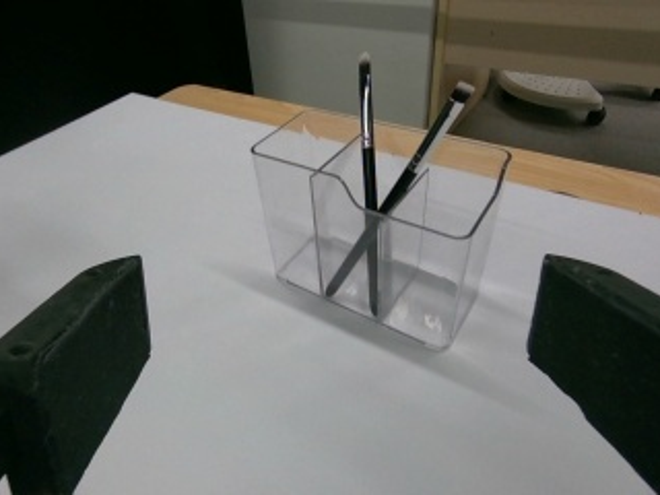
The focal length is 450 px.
### distance camera the point at x=512, y=170
Answer in metres. Roughly is fine. Tell me briefly.
Around 0.44m.

### distance camera the holder at x=384, y=234
Answer in metres. Roughly is fine. Tell me briefly.
Around 0.23m.

### distance camera the point at x=168, y=310
Answer in metres. Roughly is fine. Tell me briefly.
Around 0.30m.

### distance camera the point at x=85, y=213
Answer in metres. Roughly is fine. Tell me briefly.
Around 0.39m.

### distance camera the point at x=481, y=97
Answer in metres. Roughly is fine. Tell me briefly.
Around 1.90m.

### distance camera the point at x=436, y=155
Answer in metres. Roughly is fine. Tell me briefly.
Around 0.25m.

### Between the point at x=456, y=250 and the point at x=584, y=159, how much farther out is the latter in metres? Roughly is fine. Tell me briefly.
1.29m behind.

### Between the holder at x=384, y=234 and the point at x=85, y=213, how far is it in metres? Roughly is fine. Tell me briefly.
Approximately 0.30m.

